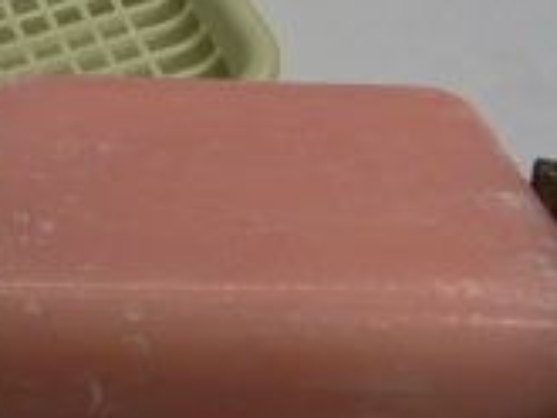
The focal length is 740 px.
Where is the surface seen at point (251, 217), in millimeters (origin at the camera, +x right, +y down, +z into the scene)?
(-3, 1, 79)

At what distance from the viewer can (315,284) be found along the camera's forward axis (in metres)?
0.073

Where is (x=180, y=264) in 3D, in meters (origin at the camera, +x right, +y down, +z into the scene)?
(-0.010, 0.005, 0.072)

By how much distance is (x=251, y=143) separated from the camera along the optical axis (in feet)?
0.295

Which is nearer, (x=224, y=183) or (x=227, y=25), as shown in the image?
(x=224, y=183)

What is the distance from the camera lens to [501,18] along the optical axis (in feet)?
0.831

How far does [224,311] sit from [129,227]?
14 millimetres

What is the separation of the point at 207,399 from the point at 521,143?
0.180 m

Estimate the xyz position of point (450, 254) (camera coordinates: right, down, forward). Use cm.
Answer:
(1.7, 0.4, 7.9)

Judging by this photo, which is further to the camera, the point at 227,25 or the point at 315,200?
the point at 227,25

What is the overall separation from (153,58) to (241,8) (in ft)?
0.089

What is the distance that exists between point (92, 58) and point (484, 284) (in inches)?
5.62

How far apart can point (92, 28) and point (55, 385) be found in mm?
145

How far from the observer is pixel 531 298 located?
0.077 m

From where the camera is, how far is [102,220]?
7.6 centimetres

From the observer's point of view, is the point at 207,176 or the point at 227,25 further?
the point at 227,25

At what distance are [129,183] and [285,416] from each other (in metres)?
0.030

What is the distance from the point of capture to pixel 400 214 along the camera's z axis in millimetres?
83

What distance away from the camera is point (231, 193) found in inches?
3.23

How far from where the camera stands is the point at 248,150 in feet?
0.292

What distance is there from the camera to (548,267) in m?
0.081
